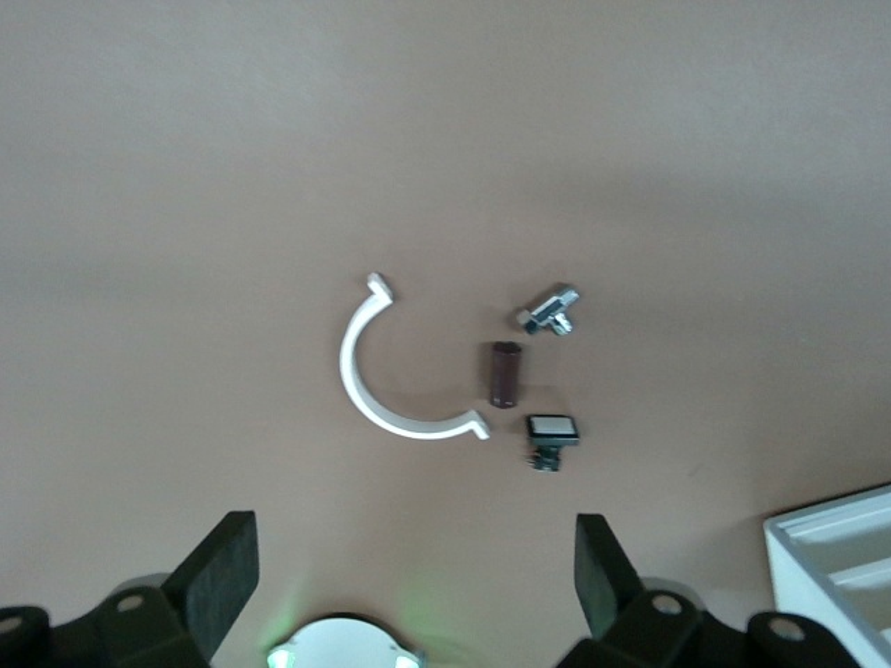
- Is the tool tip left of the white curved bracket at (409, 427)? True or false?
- false
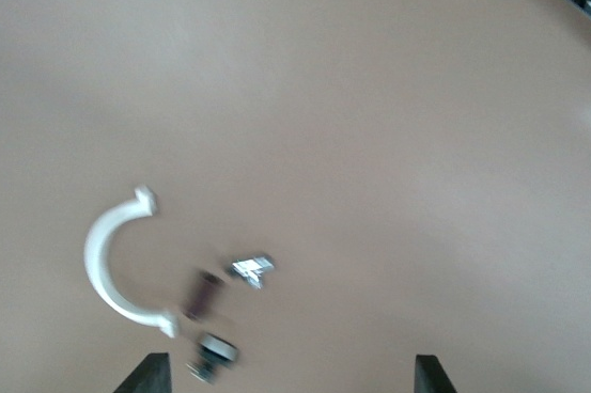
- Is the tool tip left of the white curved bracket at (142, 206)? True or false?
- false
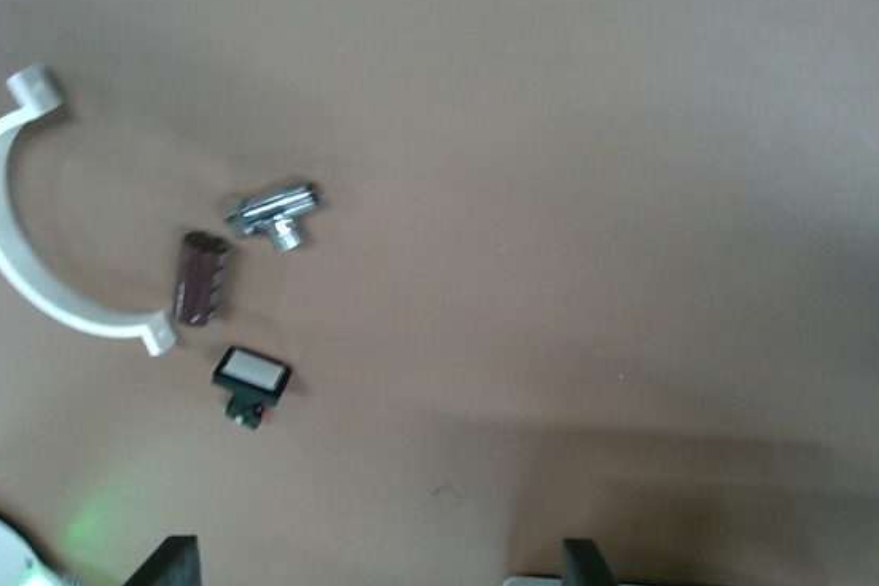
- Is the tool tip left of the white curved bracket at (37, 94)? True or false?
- false
